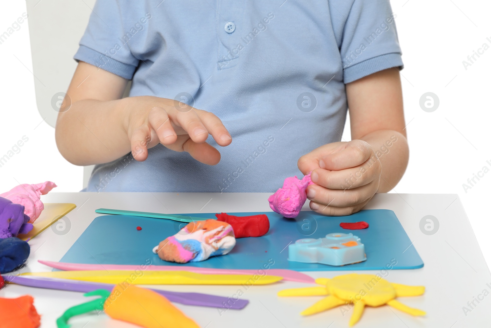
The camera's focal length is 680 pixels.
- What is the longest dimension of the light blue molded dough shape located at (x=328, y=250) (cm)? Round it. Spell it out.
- Five centimetres
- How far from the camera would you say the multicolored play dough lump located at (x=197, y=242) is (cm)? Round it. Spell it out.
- Fifty centimetres
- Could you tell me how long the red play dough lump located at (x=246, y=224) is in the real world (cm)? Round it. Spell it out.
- Four centimetres
